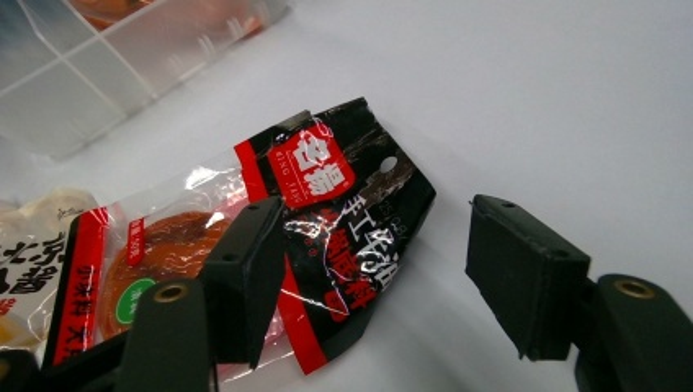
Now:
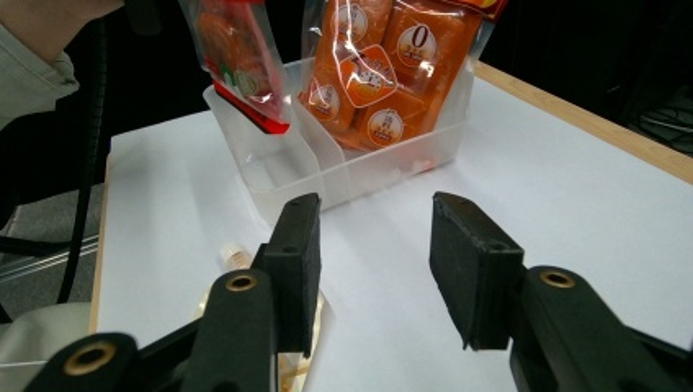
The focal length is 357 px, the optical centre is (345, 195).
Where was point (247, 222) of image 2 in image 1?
[26, 168]
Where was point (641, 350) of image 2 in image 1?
on the gripper
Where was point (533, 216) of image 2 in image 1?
[388, 41]
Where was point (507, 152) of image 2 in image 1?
out of view
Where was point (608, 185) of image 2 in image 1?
out of view
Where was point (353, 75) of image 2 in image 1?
out of view
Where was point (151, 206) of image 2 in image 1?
out of view
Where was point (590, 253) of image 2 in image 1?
[459, 61]
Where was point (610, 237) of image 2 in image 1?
[484, 34]
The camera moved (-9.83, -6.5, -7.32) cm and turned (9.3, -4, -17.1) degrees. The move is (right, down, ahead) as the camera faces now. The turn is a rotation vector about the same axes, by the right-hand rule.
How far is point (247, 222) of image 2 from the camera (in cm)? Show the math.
In image 1: (26, 168)
Lens distortion: small
With the camera's turn undone = (26, 168) rotated by (-9.3, 4, 17.1) degrees = (85, 143)
Disparity in x = 85 - 247 = -162 px
Pixels from centre = 85 - 345 = -260 px
Depth = (focal length * move right - pixels from centre * move ahead) / disparity = (357 * (-9.83) - (-260) * (-7.32)) / (-162) = (-3509.31 - 1903.2) / (-162) = -5412.51 / (-162) = 33.4 cm
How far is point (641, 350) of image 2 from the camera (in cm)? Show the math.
In image 1: it moves with the camera, so can't triangulate
Estimated depth: about 5.1 cm
